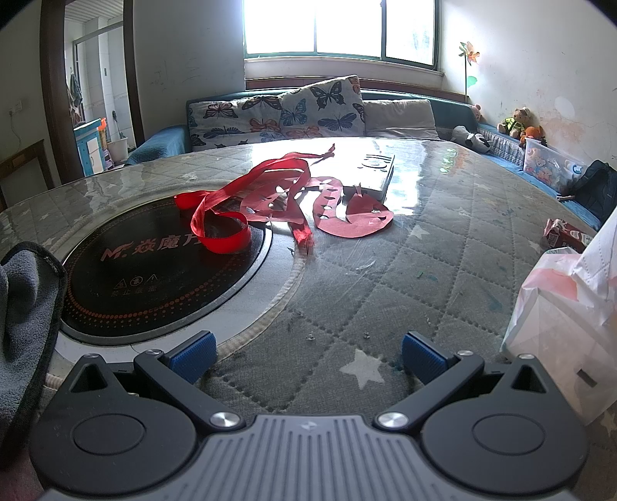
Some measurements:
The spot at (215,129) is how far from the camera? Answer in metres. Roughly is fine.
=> 1.45 metres.
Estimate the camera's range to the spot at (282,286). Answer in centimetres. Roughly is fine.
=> 19 centimetres.
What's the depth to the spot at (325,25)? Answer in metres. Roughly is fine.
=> 1.91 metres.
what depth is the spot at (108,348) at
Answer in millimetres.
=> 142 millimetres.
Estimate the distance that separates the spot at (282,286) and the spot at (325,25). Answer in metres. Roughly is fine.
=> 2.78 metres.
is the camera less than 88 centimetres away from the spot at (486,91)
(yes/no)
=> No.
